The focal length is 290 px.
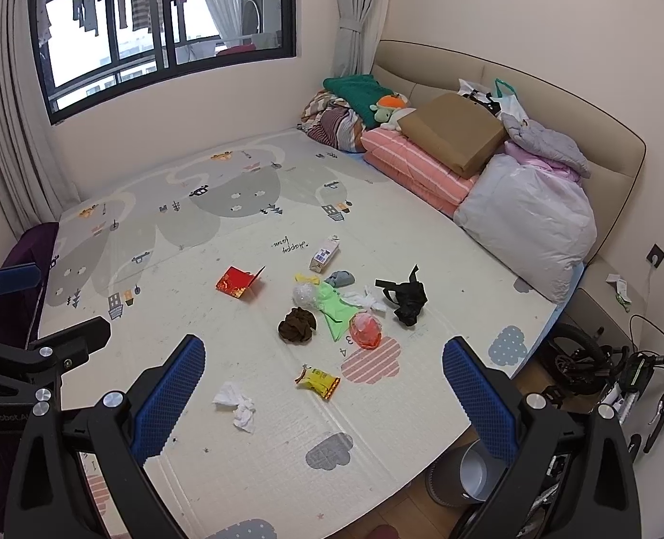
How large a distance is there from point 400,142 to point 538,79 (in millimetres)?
755

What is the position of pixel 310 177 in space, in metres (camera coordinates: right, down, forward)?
(-0.094, -0.399, 1.239)

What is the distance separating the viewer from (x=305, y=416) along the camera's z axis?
1.867ft

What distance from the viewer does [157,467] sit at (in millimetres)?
438

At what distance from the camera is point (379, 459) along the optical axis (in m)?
0.50

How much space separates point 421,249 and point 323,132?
3.047ft

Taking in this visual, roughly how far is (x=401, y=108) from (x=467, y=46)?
21.61 inches

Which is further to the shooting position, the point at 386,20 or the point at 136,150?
the point at 386,20

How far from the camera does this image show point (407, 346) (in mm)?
698

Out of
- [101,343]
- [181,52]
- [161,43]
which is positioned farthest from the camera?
[181,52]

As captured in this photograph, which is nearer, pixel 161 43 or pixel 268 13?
pixel 161 43

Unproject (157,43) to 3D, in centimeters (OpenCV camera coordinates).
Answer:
(-91.8, -119.2, 100.5)

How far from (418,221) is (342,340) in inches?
22.37

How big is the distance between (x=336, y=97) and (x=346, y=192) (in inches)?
27.77

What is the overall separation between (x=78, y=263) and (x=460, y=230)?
1.49 m

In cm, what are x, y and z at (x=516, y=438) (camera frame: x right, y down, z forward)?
(5.8, 5.4, 6.8)

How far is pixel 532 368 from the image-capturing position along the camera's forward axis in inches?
43.77

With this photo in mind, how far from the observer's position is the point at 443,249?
946mm

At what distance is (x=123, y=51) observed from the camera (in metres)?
0.94

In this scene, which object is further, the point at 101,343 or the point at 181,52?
the point at 181,52

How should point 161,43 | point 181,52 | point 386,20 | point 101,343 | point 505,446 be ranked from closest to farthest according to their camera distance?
point 505,446, point 101,343, point 161,43, point 181,52, point 386,20

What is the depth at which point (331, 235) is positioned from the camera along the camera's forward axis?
96.9cm

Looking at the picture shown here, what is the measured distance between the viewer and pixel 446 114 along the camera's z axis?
1.02 m
